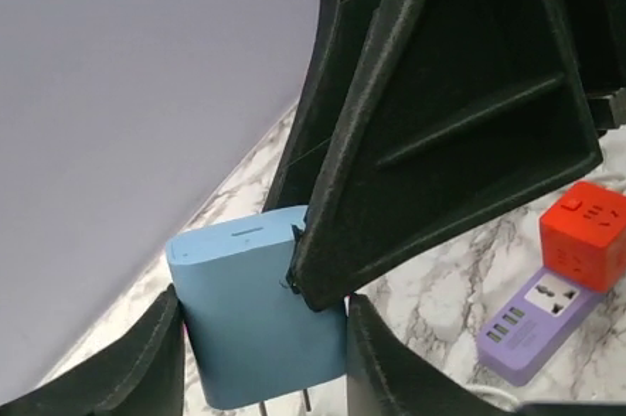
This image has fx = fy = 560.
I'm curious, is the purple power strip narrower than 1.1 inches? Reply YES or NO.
NO.
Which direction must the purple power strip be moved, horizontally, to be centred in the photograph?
Left.
